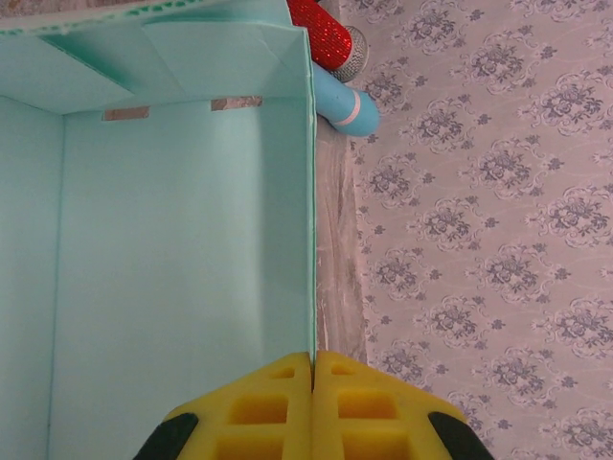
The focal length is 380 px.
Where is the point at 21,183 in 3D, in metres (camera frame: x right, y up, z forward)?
(-0.107, 0.018, 0.139)

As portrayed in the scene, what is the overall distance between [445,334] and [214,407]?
1.423 feet

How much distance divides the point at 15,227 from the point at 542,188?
445 mm

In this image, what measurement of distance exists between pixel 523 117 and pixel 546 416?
327mm

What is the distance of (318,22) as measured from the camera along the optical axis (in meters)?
0.288

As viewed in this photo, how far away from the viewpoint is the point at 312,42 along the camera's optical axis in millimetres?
295

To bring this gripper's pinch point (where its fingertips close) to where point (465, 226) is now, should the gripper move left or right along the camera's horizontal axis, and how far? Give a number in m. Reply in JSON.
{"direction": "right", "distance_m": 0.181}

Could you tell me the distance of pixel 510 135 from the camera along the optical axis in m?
0.406

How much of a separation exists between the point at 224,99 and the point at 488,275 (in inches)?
14.76

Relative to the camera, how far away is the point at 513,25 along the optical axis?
15.61 inches

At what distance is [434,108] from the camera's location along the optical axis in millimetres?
438

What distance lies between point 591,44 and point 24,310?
0.501 metres

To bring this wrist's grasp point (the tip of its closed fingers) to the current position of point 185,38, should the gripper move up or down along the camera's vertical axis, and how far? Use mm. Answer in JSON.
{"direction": "up", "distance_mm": 93}

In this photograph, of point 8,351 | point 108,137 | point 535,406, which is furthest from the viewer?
point 535,406

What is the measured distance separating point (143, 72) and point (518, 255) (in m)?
0.412

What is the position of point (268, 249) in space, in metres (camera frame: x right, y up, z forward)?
(-0.017, -0.008, 0.161)

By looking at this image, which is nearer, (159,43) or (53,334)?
(159,43)

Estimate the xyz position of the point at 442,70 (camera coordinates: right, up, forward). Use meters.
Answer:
(0.156, 0.186, 0.431)

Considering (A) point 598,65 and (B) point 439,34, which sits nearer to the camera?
(A) point 598,65

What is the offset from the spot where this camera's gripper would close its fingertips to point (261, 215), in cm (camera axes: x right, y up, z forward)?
(-2.1, 4.2, 6.8)

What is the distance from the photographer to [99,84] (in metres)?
0.132

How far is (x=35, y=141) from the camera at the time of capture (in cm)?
14.4

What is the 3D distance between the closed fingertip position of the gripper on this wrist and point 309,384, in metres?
0.020

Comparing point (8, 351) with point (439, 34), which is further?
point (439, 34)

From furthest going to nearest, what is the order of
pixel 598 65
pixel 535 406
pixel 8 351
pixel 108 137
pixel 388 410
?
pixel 535 406, pixel 598 65, pixel 108 137, pixel 8 351, pixel 388 410

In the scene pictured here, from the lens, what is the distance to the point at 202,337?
155 millimetres

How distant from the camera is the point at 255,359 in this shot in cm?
15.4
